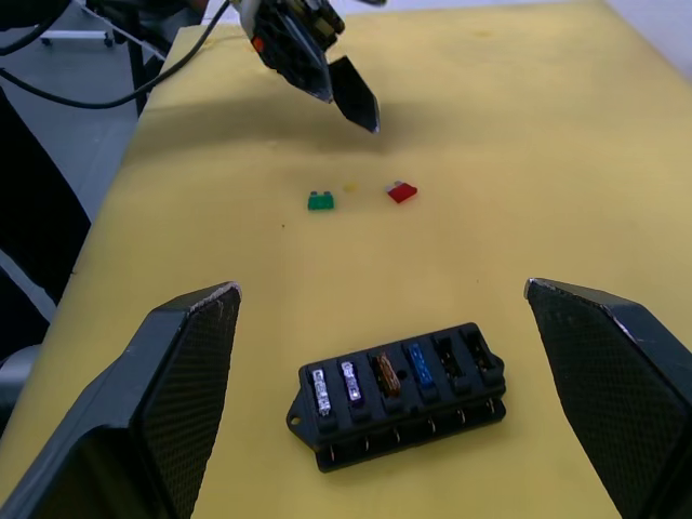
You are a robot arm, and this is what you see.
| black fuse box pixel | (399, 394) |
